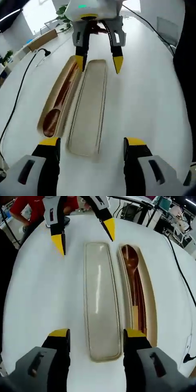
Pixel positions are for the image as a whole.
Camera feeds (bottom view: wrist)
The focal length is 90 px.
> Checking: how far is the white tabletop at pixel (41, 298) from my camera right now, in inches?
5 in
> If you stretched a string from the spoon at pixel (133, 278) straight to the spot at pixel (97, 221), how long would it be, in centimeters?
24 cm
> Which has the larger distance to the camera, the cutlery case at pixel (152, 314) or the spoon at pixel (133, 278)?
the spoon
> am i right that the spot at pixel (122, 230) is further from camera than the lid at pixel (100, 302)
yep
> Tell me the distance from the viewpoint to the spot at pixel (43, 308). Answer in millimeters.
129 mm
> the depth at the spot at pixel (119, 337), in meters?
0.13 m
